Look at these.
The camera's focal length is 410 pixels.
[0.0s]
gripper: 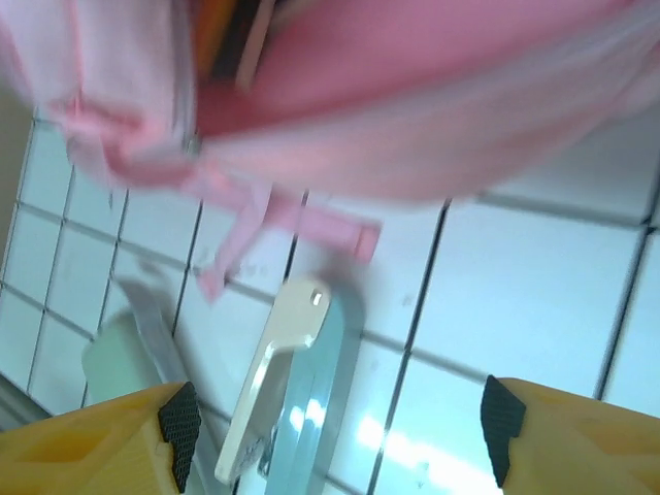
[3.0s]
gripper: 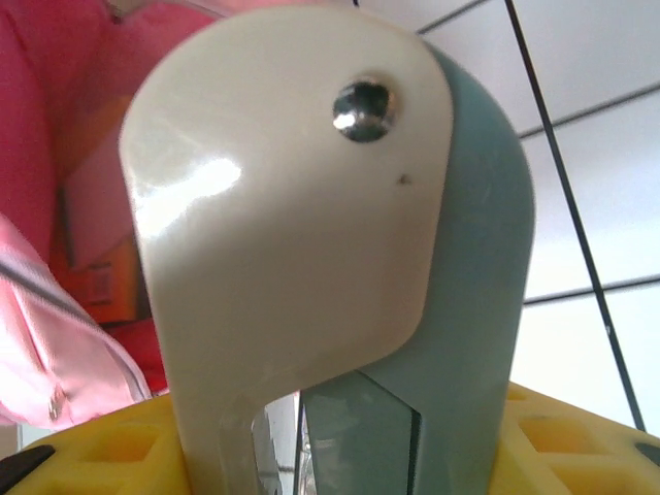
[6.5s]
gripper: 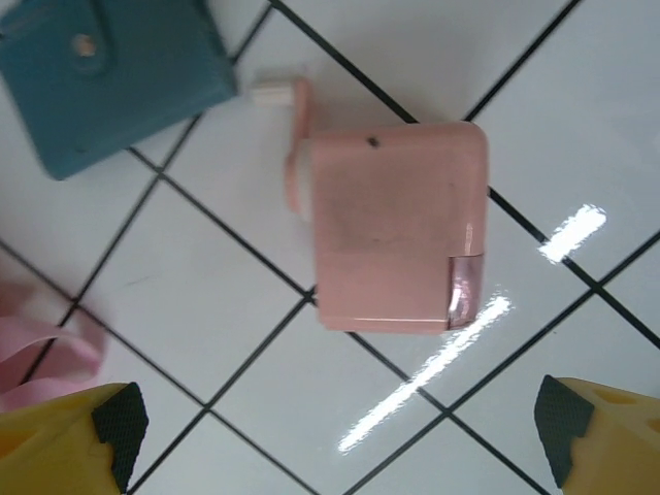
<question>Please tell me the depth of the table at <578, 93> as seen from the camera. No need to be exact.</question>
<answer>Roughly 0.17m.</answer>
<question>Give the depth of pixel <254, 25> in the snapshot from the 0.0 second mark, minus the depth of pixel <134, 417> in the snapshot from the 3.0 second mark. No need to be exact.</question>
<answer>0.15m.</answer>
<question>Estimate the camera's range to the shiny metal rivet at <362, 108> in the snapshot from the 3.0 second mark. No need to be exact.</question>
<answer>Roughly 0.05m.</answer>
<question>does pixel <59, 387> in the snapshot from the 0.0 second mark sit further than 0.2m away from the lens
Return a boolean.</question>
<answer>True</answer>
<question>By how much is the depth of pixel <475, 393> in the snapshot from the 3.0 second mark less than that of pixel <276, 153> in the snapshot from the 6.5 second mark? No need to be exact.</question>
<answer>0.14m.</answer>
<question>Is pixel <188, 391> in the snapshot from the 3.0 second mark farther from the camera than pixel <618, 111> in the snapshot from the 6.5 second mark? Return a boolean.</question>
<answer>False</answer>
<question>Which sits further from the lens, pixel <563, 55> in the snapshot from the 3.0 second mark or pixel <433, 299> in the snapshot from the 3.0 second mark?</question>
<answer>Pixel <563, 55> in the snapshot from the 3.0 second mark.</answer>
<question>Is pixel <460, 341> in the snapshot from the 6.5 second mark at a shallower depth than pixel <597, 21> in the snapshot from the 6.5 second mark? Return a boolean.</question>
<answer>False</answer>
